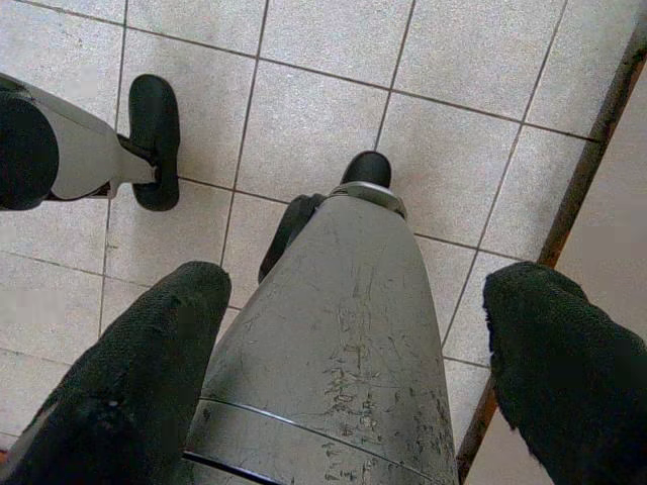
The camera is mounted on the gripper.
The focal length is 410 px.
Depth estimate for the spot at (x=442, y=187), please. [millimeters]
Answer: ~580 mm
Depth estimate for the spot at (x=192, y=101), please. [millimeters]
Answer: ~576 mm
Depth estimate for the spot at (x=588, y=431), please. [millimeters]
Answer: ~65 mm
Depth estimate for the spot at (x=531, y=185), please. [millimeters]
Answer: ~569 mm
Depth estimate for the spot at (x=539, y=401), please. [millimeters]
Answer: ~77 mm
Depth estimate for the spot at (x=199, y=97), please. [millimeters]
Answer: ~573 mm
